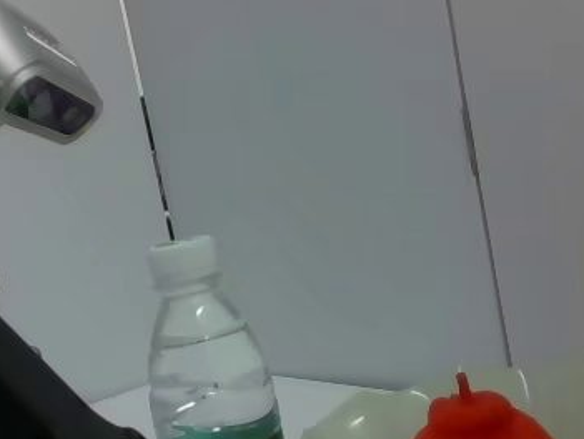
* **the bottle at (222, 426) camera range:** 44.5 centimetres
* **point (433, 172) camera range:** 73.6 centimetres
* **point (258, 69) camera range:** 86.5 centimetres
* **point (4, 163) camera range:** 92.6 centimetres
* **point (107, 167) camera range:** 98.7 centimetres
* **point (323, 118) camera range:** 81.4 centimetres
